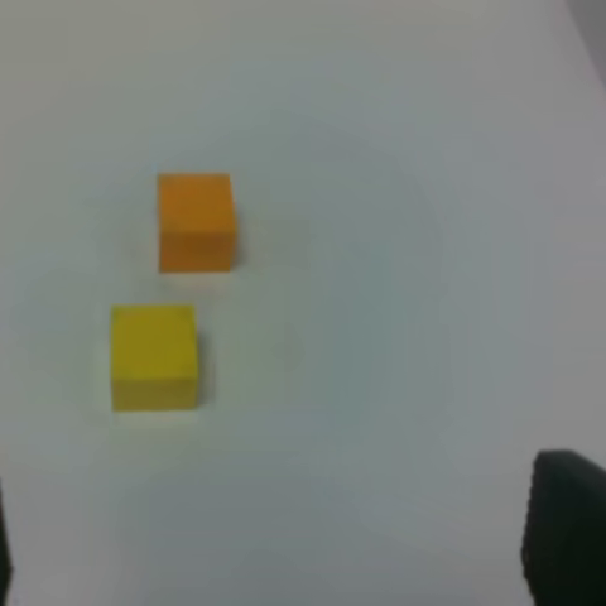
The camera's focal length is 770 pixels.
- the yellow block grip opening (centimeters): 4
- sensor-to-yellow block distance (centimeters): 36
